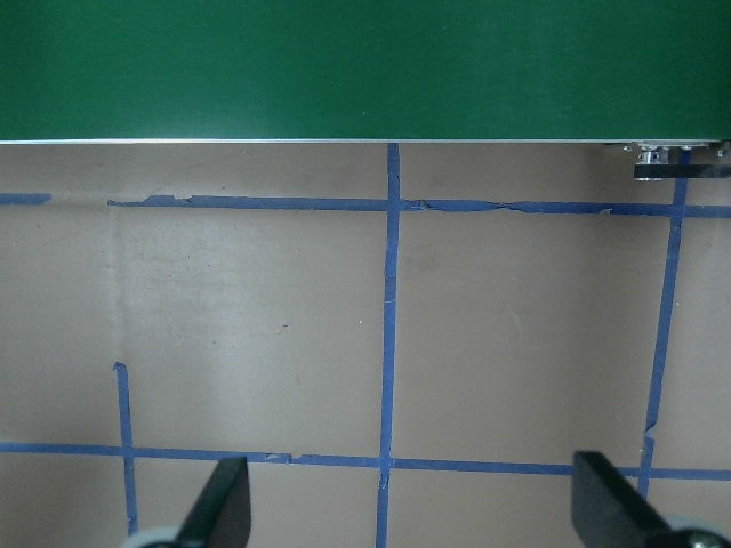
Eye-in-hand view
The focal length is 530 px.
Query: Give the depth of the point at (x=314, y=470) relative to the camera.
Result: 0.50 m, roughly.
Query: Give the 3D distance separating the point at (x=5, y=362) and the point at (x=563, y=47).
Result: Approximately 0.55 m.
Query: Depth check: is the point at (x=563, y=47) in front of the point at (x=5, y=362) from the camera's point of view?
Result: yes
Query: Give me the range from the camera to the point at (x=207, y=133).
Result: About 0.38 m.
